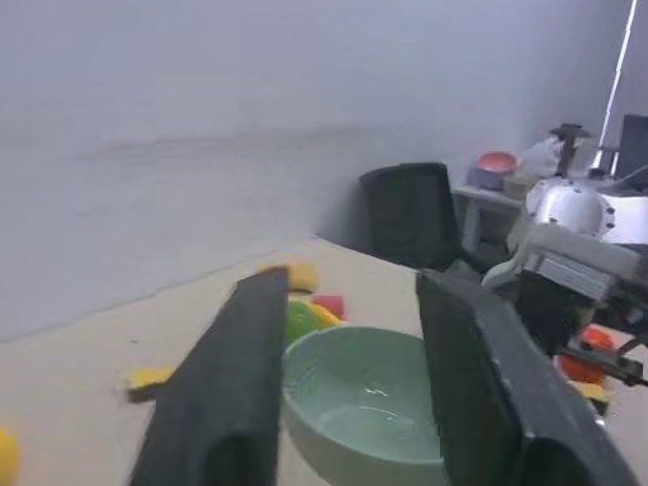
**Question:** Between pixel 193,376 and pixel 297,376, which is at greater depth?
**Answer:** Pixel 297,376.

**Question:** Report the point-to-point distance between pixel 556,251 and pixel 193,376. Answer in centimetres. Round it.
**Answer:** 28 cm.

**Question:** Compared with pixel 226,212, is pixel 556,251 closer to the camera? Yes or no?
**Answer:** Yes.

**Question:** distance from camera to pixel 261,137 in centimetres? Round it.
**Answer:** 88 cm.

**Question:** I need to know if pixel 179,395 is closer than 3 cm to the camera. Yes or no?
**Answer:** No.

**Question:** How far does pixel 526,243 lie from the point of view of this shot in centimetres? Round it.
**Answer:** 30 cm.

